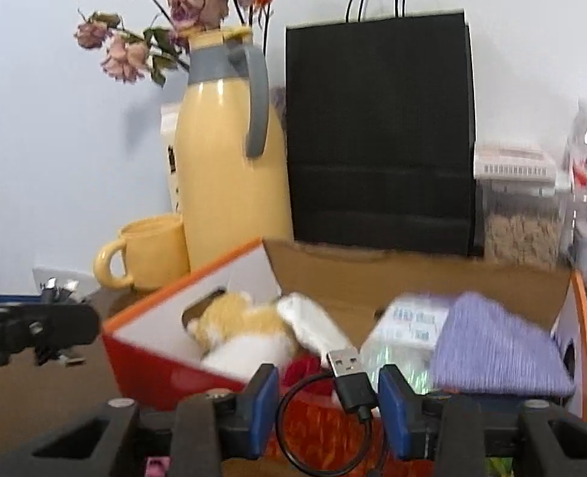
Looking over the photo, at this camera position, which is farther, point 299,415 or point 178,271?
point 178,271

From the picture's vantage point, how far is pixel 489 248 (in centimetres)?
52.2

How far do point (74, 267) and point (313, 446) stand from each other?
1.09 meters

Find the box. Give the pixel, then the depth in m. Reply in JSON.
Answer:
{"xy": [583, 346], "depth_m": 0.232}

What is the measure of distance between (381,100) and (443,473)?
21.23 inches

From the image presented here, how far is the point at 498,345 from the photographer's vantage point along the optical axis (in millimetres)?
278

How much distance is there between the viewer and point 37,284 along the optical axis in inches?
49.54

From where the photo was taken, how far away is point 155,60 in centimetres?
60.9

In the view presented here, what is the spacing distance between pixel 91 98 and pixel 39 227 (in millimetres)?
463

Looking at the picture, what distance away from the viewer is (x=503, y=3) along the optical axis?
20.75 inches

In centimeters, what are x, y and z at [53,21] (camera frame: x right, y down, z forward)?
(-61.4, -55.6, 91.9)

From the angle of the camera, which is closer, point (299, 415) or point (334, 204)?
point (299, 415)

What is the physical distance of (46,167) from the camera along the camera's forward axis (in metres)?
1.07

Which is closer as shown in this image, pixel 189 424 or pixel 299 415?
pixel 189 424

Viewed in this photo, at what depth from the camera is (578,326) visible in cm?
26.4

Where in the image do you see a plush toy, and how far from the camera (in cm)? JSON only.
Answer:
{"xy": [237, 322], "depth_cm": 35.0}

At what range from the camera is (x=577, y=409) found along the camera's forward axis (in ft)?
0.64

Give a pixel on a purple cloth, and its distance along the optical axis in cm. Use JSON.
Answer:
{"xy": [496, 346], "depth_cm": 27.6}

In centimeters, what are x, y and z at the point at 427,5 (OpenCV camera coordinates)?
(19.0, -34.9, 57.9)

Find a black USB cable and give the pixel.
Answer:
[349, 379]

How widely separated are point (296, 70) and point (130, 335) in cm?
42.4
